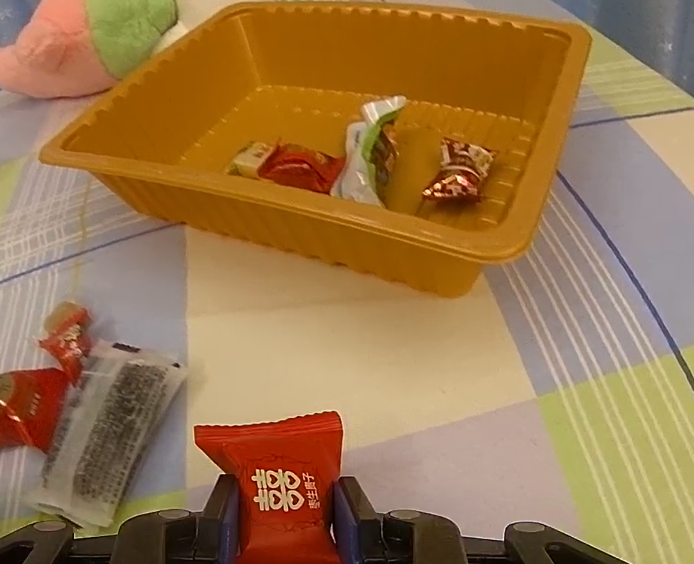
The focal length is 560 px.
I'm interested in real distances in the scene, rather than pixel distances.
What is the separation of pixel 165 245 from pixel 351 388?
154mm

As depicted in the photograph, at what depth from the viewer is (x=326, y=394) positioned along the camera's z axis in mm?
237

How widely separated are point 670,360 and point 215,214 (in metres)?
0.23

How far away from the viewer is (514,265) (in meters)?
0.27

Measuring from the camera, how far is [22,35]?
1.438 feet

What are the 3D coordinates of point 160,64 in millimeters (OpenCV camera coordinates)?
(-123, -153, 356)

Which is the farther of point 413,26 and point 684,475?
point 413,26

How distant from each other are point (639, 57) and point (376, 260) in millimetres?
809

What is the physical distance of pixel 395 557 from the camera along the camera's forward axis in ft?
0.30

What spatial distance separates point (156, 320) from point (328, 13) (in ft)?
0.81

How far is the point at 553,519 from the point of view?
18.4 centimetres

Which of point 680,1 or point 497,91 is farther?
point 680,1

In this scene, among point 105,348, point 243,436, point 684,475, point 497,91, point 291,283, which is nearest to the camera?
point 243,436

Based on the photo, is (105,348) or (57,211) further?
(57,211)

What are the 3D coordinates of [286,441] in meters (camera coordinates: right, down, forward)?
(-0.016, 0.043, 0.147)

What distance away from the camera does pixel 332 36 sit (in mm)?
383

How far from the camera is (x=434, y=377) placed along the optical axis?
235 mm

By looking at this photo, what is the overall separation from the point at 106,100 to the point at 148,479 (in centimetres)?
24.0

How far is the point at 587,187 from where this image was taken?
30.5 cm

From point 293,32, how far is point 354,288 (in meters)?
0.23

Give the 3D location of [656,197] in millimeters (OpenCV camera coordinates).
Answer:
(181, -54, 293)

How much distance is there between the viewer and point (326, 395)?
0.774 feet

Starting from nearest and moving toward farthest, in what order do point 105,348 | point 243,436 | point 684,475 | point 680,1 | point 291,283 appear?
point 243,436
point 684,475
point 105,348
point 291,283
point 680,1
